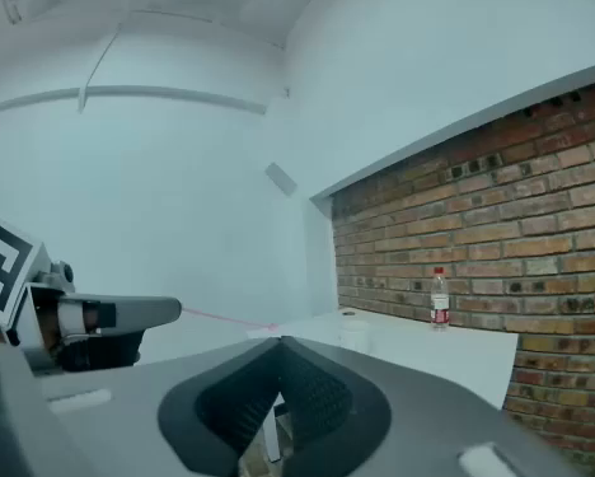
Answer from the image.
> The spoon at (225,318) vs the spot at pixel (366,99), which is nearer the lens?
The spot at pixel (366,99).
> The cup at (356,332) is how far from the camera?
49 cm.
> What is the distance between the camera and the spot at pixel (439,335)?
53 cm.
